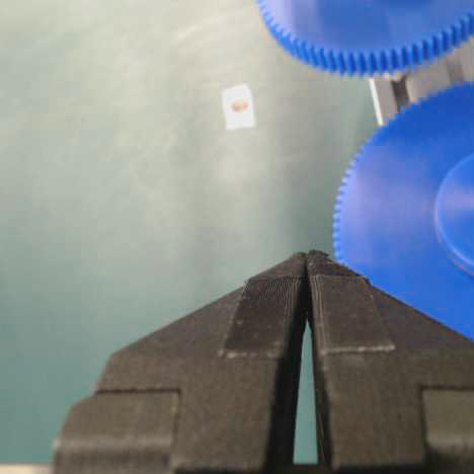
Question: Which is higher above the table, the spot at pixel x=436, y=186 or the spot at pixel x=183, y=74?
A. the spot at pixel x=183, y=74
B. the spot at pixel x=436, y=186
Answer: B

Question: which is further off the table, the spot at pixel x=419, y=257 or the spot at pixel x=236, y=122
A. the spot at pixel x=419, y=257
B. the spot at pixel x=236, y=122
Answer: A

